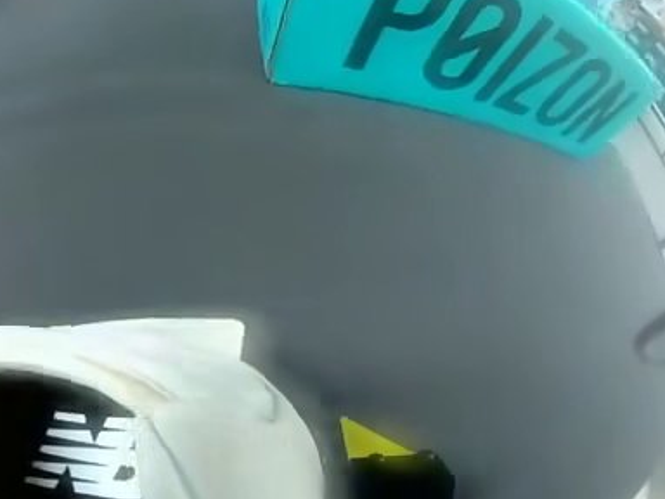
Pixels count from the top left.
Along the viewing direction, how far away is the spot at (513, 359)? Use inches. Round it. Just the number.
8

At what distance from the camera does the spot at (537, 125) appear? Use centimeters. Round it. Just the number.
31

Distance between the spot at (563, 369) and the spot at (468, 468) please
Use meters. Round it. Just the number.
0.12

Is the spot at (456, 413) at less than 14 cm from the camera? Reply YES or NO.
NO

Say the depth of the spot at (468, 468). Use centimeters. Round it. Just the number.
17

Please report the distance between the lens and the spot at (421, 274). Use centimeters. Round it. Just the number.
21

